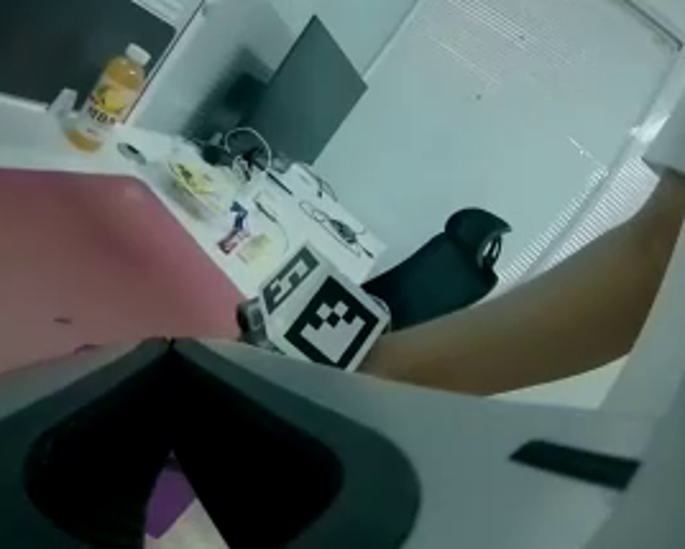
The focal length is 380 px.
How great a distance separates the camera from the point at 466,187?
1.863 meters

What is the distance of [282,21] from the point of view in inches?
36.29

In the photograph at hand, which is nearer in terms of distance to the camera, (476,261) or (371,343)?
(371,343)

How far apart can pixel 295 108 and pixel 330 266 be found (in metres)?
0.895

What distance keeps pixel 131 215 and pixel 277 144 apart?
27.05 inches

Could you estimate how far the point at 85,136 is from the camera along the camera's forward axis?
49.3 cm

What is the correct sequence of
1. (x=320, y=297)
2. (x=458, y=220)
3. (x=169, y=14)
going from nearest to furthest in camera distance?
(x=320, y=297) → (x=169, y=14) → (x=458, y=220)

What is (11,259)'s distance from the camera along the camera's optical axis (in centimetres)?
28.1

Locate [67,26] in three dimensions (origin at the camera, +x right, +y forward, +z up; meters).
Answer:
(-0.392, 0.395, 0.367)

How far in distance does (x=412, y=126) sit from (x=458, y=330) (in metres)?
1.686

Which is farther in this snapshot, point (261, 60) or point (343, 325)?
point (261, 60)

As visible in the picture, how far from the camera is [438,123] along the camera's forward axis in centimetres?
182.0

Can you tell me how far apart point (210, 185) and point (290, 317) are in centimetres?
51.6

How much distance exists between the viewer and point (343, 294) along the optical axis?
278mm

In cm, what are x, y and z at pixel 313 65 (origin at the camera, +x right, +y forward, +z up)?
(-4.5, 93.6, 53.6)

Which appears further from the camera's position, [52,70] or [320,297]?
[52,70]

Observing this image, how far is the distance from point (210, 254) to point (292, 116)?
61.3cm

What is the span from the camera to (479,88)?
5.775ft

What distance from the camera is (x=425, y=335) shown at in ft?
1.071

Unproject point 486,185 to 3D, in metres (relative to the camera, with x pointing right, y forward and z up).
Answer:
(0.669, 1.848, 0.372)

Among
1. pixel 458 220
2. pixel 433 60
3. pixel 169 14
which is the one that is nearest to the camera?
pixel 169 14

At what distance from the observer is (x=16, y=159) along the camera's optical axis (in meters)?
0.360

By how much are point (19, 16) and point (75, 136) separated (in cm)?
22.0
